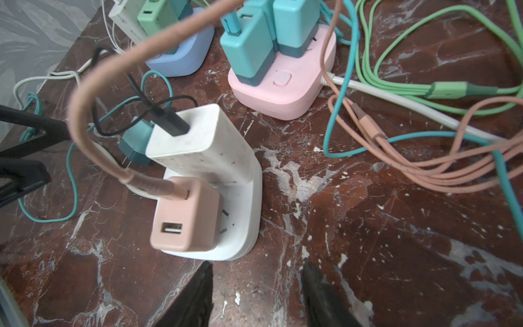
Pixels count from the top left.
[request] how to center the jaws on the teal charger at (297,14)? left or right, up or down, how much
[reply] I'd say 3.6 centimeters to the right and 12.1 centimeters up.
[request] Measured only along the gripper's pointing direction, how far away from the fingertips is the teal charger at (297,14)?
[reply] I'd say 11.8 centimeters.
